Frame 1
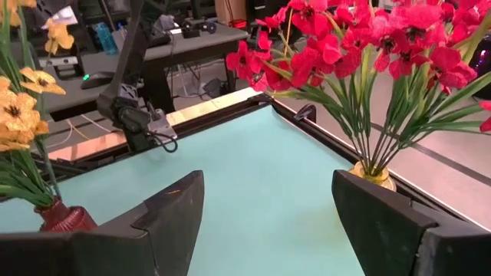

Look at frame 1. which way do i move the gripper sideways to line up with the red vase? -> left
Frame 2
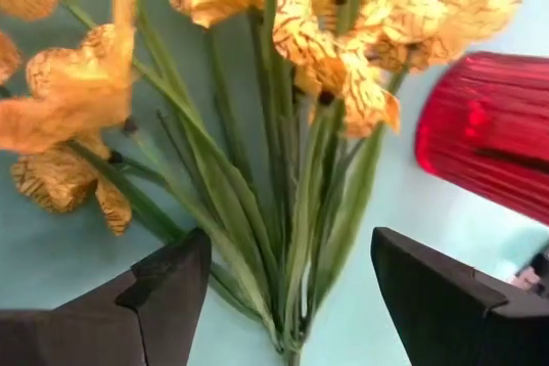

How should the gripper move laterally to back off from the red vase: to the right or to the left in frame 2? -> left
